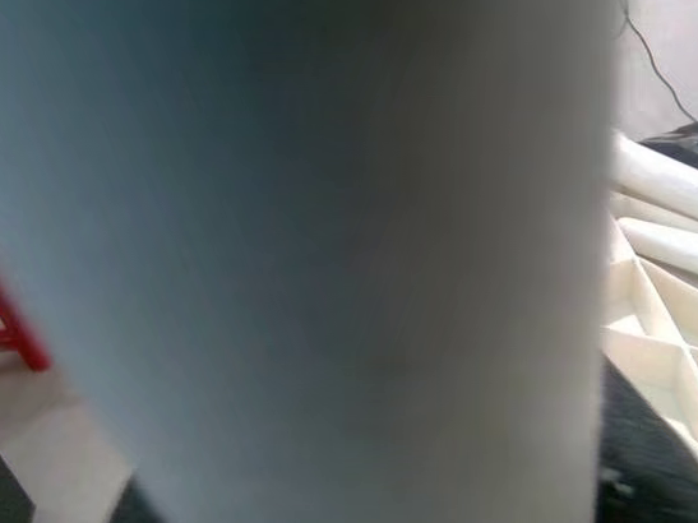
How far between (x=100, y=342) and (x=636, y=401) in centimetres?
7.2

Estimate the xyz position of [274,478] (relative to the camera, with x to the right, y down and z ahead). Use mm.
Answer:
(-9, 27, 65)

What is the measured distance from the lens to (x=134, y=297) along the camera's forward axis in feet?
0.197

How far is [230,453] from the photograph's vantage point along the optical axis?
6.5 centimetres

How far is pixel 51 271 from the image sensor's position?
2.49 inches

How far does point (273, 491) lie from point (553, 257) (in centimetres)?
4.5

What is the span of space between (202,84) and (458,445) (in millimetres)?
50

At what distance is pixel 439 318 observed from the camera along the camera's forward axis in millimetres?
58

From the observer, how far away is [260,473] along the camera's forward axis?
6.5 cm

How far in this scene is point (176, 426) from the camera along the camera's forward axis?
65mm

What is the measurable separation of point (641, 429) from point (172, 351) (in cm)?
6.0

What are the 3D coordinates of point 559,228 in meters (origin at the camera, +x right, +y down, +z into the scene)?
(0.025, -0.004, 0.061)

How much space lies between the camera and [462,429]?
0.063 metres

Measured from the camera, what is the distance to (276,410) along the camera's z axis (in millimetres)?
61

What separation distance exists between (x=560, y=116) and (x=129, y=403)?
0.062 m

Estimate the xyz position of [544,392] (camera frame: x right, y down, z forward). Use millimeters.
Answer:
(24, 16, 65)

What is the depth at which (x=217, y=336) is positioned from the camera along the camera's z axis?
0.193 ft
